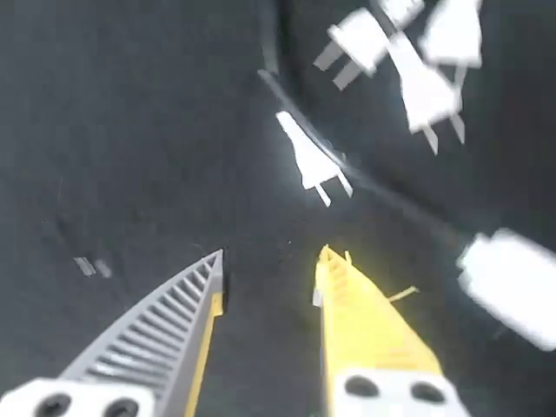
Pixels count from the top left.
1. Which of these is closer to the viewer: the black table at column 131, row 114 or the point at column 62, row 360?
the black table at column 131, row 114
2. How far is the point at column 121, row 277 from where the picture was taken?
0.236m
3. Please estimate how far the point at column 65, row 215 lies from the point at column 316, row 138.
0.156m
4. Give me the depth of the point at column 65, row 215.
0.236m
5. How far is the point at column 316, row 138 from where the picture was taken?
0.193m
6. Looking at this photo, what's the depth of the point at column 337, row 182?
0.195m
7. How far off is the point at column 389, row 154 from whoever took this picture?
0.187m
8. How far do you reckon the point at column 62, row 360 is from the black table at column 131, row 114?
0.171m
